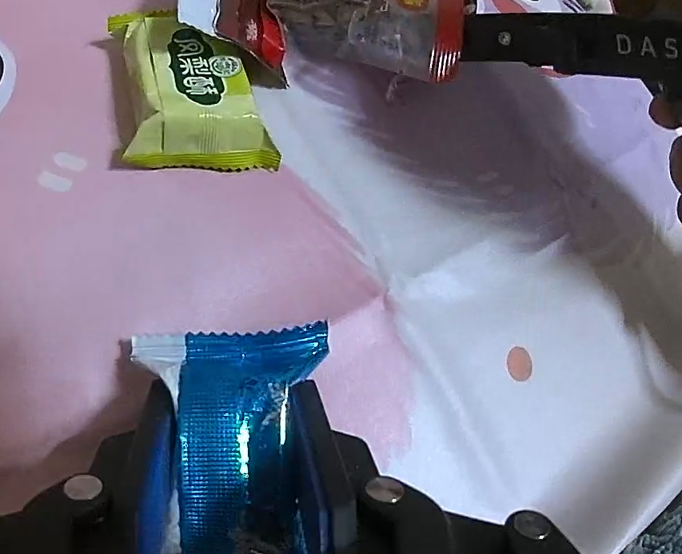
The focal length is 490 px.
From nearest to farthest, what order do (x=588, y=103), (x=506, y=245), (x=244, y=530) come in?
(x=244, y=530) < (x=506, y=245) < (x=588, y=103)

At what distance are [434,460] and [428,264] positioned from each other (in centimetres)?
6.4

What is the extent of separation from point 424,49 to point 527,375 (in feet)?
0.396

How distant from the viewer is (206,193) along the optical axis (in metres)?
0.147

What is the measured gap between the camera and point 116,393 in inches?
4.61

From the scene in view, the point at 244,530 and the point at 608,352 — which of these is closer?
the point at 244,530

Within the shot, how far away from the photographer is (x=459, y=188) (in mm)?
186

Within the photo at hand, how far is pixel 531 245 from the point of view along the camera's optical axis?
0.190 meters

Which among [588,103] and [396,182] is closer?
[396,182]

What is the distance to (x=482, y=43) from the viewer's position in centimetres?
16.4

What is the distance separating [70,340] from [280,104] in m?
0.110

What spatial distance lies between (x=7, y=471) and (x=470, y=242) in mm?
167

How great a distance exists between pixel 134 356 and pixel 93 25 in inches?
5.45

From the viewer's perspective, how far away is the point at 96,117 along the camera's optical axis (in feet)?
0.473

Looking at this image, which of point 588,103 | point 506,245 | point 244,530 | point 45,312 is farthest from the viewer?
point 588,103

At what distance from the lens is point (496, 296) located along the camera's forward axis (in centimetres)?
17.3

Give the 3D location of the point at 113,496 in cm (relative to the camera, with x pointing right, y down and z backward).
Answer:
(-3.5, 3.6, -6.7)

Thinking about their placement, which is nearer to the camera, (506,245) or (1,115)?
(1,115)

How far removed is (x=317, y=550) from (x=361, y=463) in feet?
0.066

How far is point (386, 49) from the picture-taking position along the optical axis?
166 mm

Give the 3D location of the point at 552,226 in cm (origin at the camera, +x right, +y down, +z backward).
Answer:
(9.3, -2.1, -19.9)

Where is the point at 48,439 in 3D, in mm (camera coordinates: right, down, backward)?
(-74, 43, -106)

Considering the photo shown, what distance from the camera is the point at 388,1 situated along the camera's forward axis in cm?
16.5
